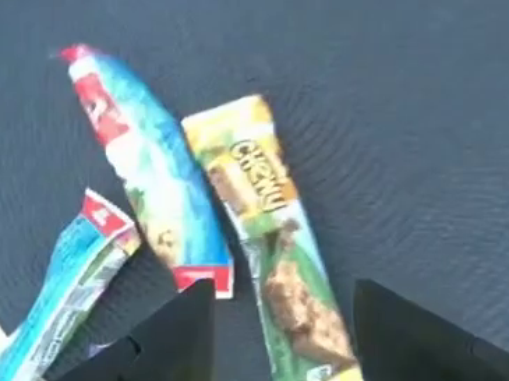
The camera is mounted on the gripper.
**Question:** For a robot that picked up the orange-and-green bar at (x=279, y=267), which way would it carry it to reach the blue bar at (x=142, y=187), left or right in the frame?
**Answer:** left

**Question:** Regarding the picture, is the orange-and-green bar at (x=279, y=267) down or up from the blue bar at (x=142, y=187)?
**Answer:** down

